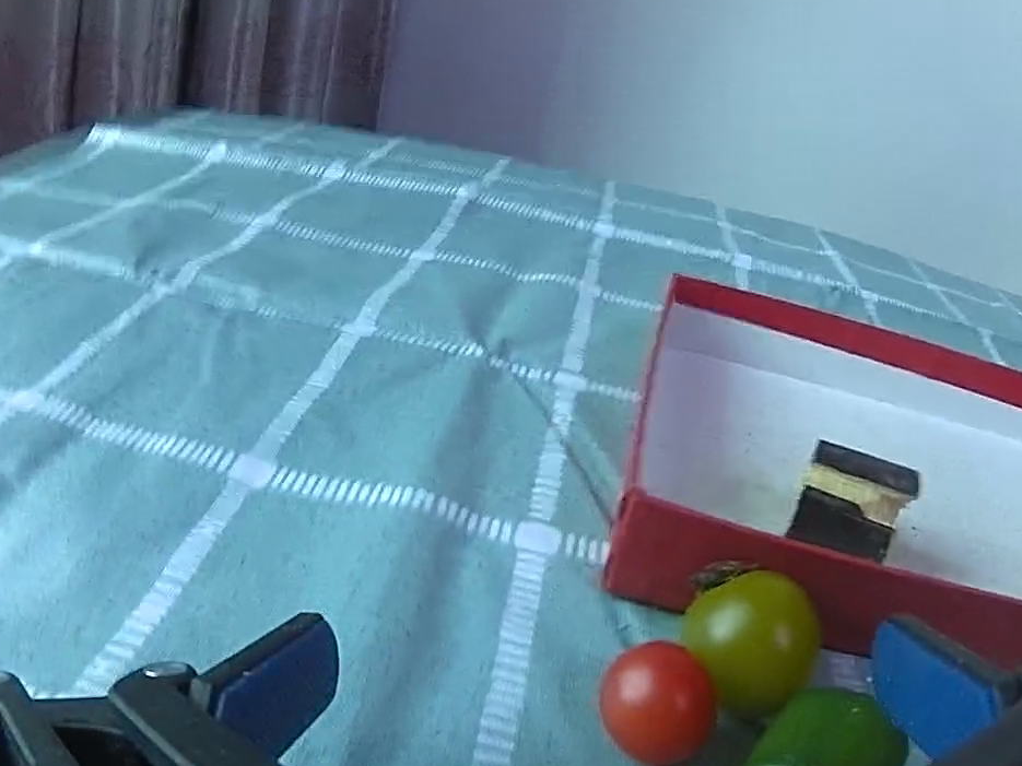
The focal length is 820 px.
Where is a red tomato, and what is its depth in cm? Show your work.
Pixel: (656, 700)
Edges: (616, 746), (700, 661)
Apparent size = √((700 - 616)² + (746 - 661)²) = 120 px
Physical size ≈ 2.6 cm
Depth = focal length · physical size / apparent size = 820 · 2.6 / 120 = 17.8 cm
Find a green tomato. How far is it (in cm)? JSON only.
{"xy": [754, 639], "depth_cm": 18.1}
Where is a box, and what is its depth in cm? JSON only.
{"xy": [958, 605], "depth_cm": 20.5}
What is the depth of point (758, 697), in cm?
18.0
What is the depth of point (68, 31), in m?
0.639
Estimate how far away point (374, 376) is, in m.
0.290
